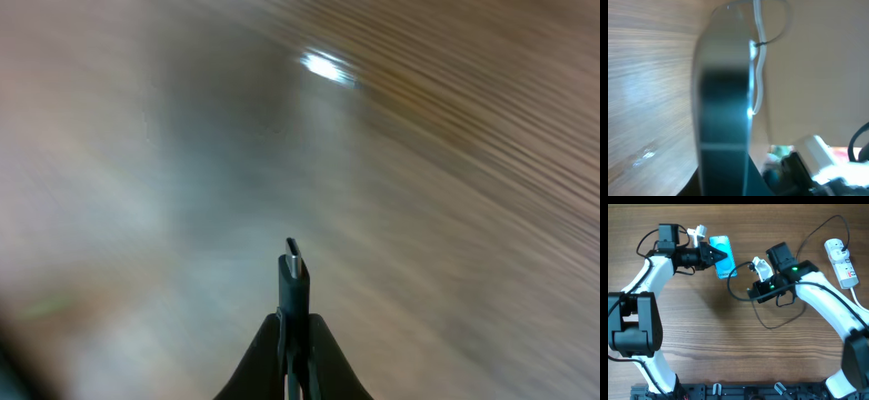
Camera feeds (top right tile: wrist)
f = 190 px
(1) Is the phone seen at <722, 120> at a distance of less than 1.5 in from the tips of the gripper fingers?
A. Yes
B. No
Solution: B
